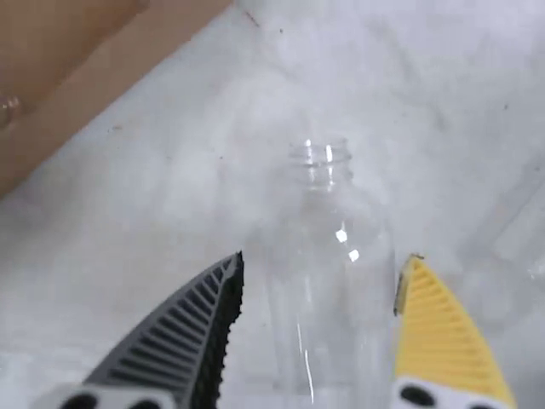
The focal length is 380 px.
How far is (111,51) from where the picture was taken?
5.10 inches

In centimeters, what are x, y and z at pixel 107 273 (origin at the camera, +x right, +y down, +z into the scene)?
(-6.4, 2.6, 14.9)

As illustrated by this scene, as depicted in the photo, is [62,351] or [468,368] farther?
[62,351]

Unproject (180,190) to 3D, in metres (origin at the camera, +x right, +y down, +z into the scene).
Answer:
(-0.034, -0.006, 0.142)

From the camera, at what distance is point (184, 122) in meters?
0.137

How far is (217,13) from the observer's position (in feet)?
0.420

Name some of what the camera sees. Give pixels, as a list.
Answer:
- uncapped clear bottle [324, 167]

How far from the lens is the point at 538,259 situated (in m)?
0.150

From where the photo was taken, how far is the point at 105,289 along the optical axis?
5.92 inches

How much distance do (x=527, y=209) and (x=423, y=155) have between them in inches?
1.80

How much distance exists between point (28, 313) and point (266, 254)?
97 millimetres

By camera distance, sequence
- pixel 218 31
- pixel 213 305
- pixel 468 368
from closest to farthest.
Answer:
pixel 468 368
pixel 213 305
pixel 218 31

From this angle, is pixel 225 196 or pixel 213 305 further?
pixel 225 196

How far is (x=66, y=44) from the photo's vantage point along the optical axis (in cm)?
12.9

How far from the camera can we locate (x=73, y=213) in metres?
0.144

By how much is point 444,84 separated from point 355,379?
11.8cm

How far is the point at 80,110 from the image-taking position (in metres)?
0.134

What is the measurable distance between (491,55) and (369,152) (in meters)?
0.052
